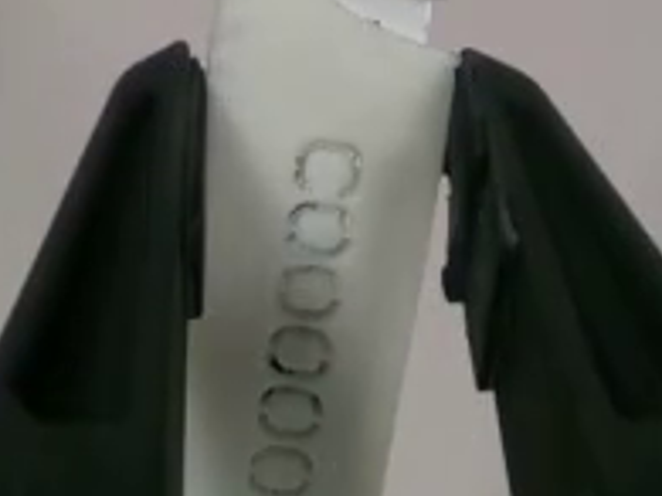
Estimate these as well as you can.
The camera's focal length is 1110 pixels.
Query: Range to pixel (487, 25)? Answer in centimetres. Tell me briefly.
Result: Pixel (487, 25) lies at roughly 37.8 centimetres from the camera.
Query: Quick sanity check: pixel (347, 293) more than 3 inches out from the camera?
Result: yep
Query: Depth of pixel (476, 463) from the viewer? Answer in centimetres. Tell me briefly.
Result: Pixel (476, 463) lies at roughly 32.0 centimetres from the camera.
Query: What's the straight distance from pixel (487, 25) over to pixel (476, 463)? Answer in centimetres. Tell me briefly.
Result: A straight line from pixel (487, 25) to pixel (476, 463) would be 14.8 centimetres long.
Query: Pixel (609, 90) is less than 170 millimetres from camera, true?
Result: nope
